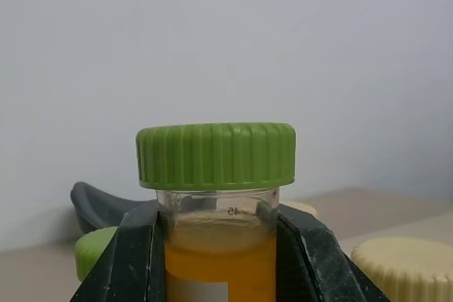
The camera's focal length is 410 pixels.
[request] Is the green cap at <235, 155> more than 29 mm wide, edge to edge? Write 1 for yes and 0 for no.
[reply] 0
